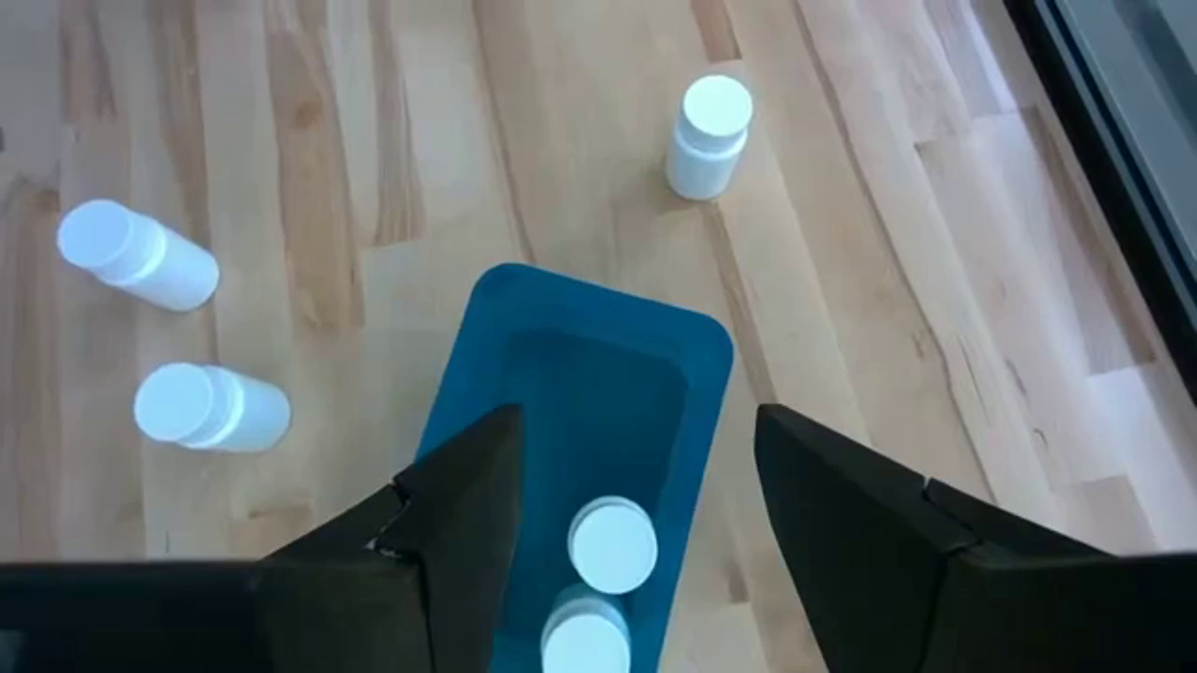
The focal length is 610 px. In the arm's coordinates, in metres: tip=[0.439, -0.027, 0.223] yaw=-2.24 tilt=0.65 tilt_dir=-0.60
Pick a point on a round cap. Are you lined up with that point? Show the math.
Round cap: pixel (612, 535)
Where the gripper would land if lowered straight down: (639, 490)
Error right in the image ≈ -0.012 m
Error up in the image ≈ -0.021 m
Image right, in the arm's axes = (cos(yaw), sin(yaw)) = (cos(-2.24), sin(-2.24)) = (-0.620, -0.784)
Image up, in the arm's axes = (-sin(yaw), cos(yaw)) = (0.784, -0.620)
Move = error right · image right + error up · image up = -0.012 · (-0.620, -0.784) + (-0.021) · (0.784, -0.620) = (-0.009, 0.022) m
Goal = tip + move = (0.439, -0.027) + (-0.009, 0.022) = (0.430, -0.005) m
Distance to move = √((-0.009)² + 0.022²) = 0.024 m
Lined up (within 0.02 m)? 0.024 ≥ 0.02, so no
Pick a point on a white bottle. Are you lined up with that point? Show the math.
White bottle: pixel (118, 243)
Where the gripper would land if lowered straight down: (639, 490)
Error right in the image ≈ -0.252 m
Error up in the image ≈ 0.113 m
Image right, in the arm's axes = (cos(yaw), sin(yaw)) = (cos(-2.24), sin(-2.24)) = (-0.620, -0.784)
Image up, in the arm's axes = (-sin(yaw), cos(yaw)) = (0.784, -0.620)
Move = error right · image right + error up · image up = -0.252 · (-0.620, -0.784) + 0.113 · (0.784, -0.620) = (0.245, 0.128) m
Goal = tip + move = (0.439, -0.027) + (0.245, 0.128) = (0.684, 0.101) m
Distance to move = √(0.245² + 0.128²) = 0.276 m
Lined up (within 0.02 m)? 0.276 ≥ 0.02, so no
